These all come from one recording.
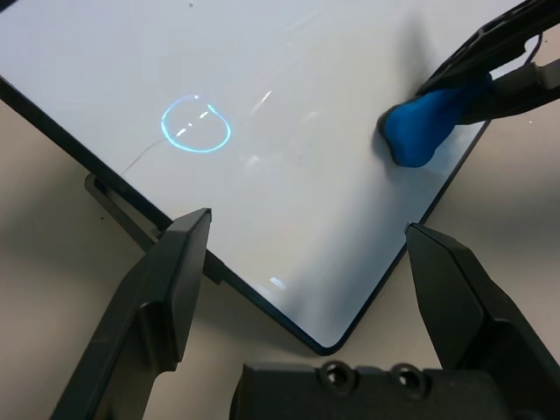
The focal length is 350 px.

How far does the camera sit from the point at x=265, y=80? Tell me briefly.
The depth of the point at x=265, y=80 is 17.4 centimetres.
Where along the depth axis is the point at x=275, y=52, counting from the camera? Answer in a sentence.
The camera sees the point at x=275, y=52 at a depth of 17.6 centimetres.
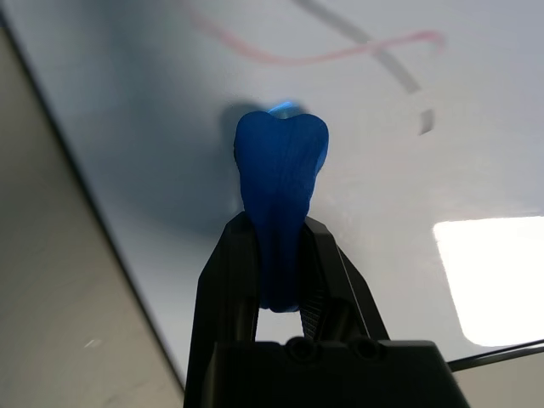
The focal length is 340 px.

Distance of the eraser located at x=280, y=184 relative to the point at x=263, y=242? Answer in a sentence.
The straight-line distance between the point at x=263, y=242 and the eraser located at x=280, y=184 is 2.2 centimetres.
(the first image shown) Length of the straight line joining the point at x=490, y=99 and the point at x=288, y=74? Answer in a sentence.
The point at x=490, y=99 and the point at x=288, y=74 are 11.7 centimetres apart.
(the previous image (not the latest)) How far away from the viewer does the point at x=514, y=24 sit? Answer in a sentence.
The picture puts the point at x=514, y=24 at a depth of 16.2 centimetres.
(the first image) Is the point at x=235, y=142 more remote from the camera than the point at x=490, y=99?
Nope.
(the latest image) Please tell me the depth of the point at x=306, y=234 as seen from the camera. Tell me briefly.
The depth at the point at x=306, y=234 is 11.6 centimetres.
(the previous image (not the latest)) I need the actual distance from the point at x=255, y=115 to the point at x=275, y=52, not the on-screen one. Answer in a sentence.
The distance of the point at x=255, y=115 from the point at x=275, y=52 is about 3.5 centimetres.
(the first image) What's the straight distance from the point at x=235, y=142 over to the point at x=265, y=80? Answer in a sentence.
From the point at x=235, y=142 to the point at x=265, y=80 it is 3.6 centimetres.
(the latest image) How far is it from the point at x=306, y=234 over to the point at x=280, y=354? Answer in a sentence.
The 3D distance between the point at x=306, y=234 and the point at x=280, y=354 comes to 5.8 centimetres.
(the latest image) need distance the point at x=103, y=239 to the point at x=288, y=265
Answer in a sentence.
Taking depth into account, the point at x=103, y=239 and the point at x=288, y=265 are 10.7 centimetres apart.
